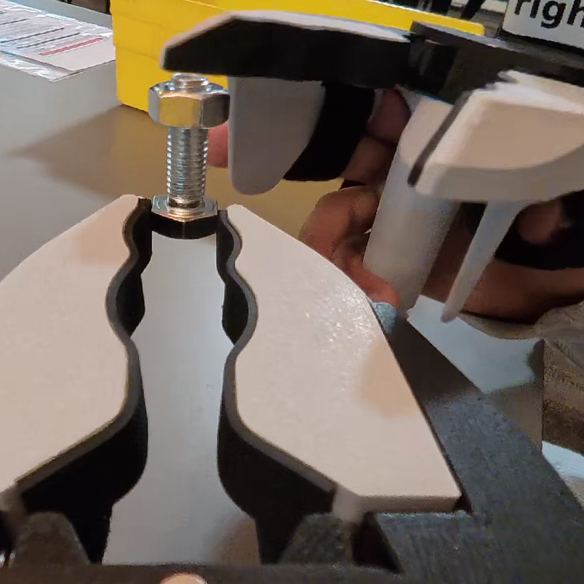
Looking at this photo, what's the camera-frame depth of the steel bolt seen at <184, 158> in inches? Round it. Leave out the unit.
5
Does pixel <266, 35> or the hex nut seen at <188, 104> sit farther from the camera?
pixel <266, 35>
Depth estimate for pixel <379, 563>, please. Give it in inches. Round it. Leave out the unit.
3
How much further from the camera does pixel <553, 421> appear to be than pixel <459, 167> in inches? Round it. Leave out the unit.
50
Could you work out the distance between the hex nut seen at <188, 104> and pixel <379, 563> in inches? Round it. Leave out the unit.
3
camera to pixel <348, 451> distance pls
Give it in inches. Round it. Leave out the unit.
3
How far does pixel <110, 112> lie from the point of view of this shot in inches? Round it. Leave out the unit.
17
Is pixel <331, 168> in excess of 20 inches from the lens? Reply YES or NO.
NO
